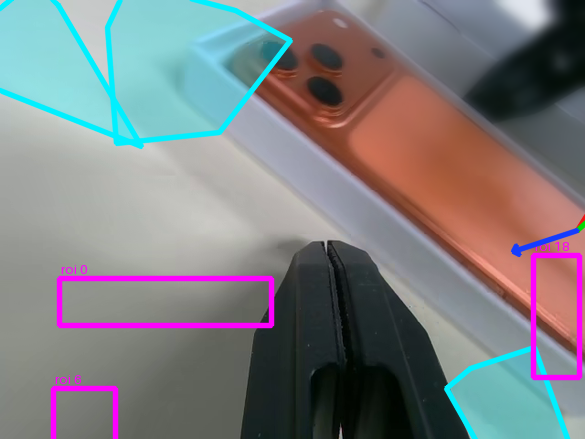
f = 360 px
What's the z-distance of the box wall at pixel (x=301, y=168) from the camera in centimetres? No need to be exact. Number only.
11
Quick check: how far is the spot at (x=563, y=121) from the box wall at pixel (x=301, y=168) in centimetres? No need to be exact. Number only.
17
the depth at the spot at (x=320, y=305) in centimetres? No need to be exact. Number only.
6
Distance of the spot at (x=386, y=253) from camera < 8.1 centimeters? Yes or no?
No.
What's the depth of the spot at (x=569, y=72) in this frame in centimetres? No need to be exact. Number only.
16
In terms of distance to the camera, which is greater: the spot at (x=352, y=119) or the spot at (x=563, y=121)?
spot at (x=563, y=121)
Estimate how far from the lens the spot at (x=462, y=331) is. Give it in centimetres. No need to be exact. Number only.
11
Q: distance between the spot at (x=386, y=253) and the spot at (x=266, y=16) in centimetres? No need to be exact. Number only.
9
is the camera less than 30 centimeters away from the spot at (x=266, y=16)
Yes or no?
Yes.
